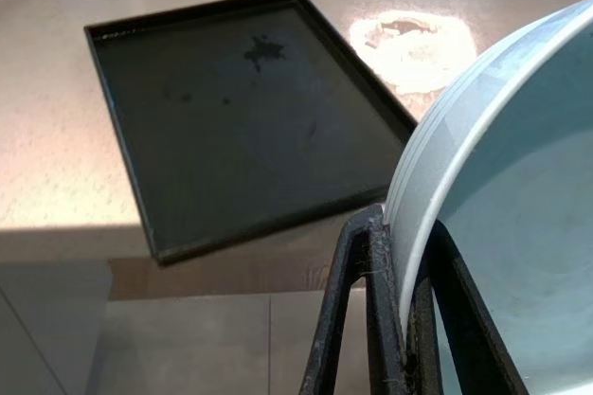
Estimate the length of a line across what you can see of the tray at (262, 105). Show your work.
True size ≈ 24.3 cm
Edges: (121, 147), (371, 73)
Size in pixels = √((371 − 121)² + (147 − 73)²) = 261 px
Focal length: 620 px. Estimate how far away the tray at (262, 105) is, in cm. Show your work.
Depth = focal length × true size ÷ size in pixels = 620 × 24.3 ÷ 261 = 57.7 cm
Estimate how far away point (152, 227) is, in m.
0.45
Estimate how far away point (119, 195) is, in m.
0.49
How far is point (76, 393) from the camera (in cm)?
116.9
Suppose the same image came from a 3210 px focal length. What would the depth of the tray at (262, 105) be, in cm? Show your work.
Depth = focal length × true size ÷ size in pixels = 3210 × 24.3 ÷ 261 = 298.9 cm
